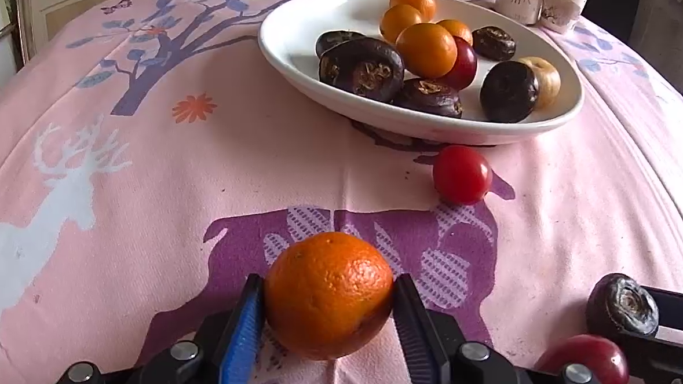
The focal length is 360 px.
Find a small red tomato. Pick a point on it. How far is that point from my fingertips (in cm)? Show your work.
Where the fingertips would meet: pixel (327, 289), depth ≈ 13.1 cm
Small red tomato: pixel (463, 174), depth ≈ 16.1 cm
Forward = object depth − fingertip depth = 16.1 − 13.1 = 3.0 cm
Right of the fingertips ≈ 6.4 cm
Down from the fingertips ≈ -4.5 cm
Distance = √(forward² + right² + down²) = √(3.0² + 6.4² + (-4.5)²) = 8.4 cm
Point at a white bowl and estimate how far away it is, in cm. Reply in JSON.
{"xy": [289, 33], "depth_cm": 26.7}
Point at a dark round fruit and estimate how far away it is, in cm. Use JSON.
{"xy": [511, 86], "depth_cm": 19.3}
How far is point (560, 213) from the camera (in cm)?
17.2
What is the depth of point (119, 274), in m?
0.14
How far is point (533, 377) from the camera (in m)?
0.07
